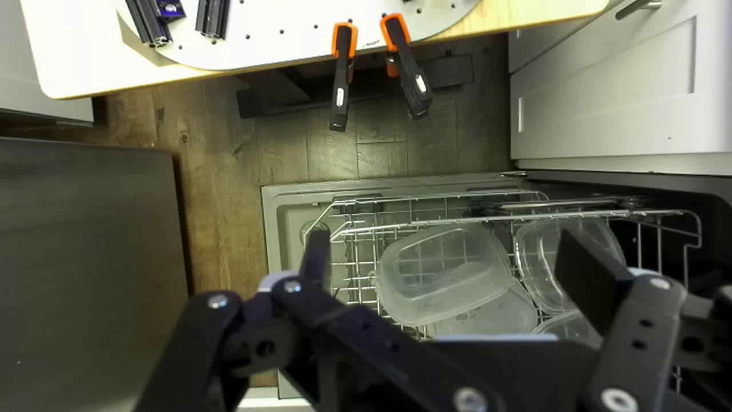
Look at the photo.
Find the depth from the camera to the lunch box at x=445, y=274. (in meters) I'd estimate 0.667 m.
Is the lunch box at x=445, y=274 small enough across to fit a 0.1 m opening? no
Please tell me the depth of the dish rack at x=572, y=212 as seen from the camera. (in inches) The depth is 25.5 in.
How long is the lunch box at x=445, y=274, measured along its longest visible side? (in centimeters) Around 21.8 cm long.
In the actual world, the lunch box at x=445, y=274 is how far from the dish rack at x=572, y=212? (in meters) Roughly 0.217 m.
